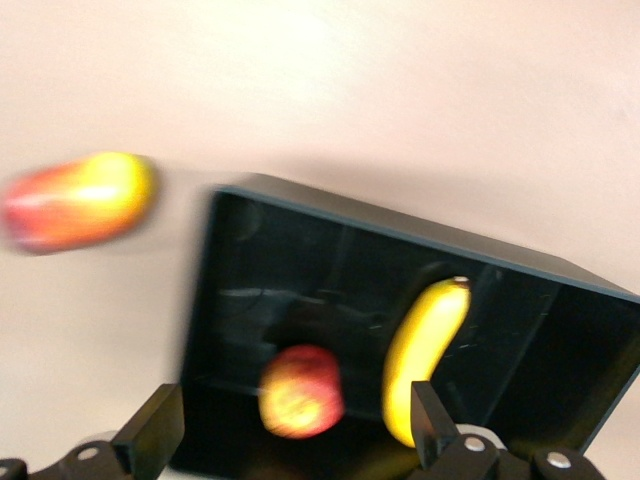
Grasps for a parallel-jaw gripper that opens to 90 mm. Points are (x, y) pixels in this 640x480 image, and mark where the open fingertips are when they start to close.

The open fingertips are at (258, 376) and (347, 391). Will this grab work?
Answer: Yes

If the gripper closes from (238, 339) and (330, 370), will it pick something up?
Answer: No

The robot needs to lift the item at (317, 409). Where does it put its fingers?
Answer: [[253, 384], [351, 390]]

